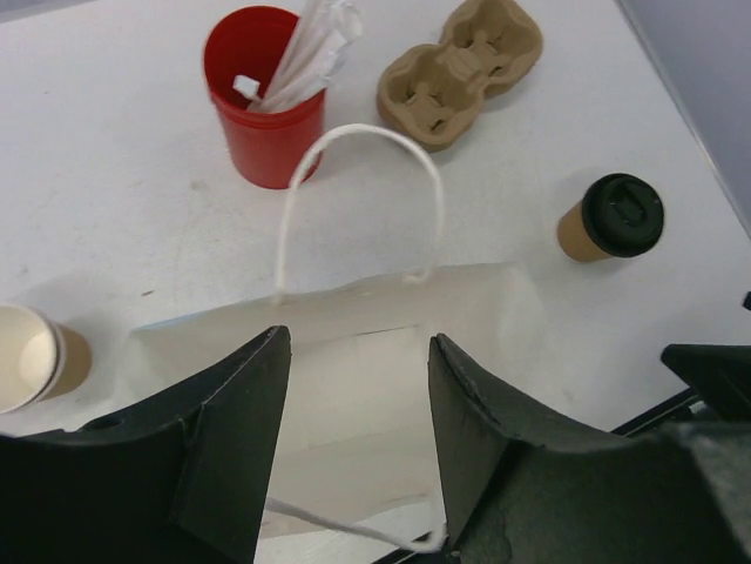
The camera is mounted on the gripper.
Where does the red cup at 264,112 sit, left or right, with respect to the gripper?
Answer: Left.
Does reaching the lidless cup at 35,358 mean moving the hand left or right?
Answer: Left.
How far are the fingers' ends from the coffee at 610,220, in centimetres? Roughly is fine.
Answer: Approx. 40 centimetres.
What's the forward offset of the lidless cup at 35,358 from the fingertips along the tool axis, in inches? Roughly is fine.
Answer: Approx. 5 inches.
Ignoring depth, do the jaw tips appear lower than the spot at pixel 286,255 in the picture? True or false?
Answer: True.
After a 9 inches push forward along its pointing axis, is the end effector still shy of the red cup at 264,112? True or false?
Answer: True.
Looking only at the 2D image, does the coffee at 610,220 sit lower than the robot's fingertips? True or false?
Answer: False.
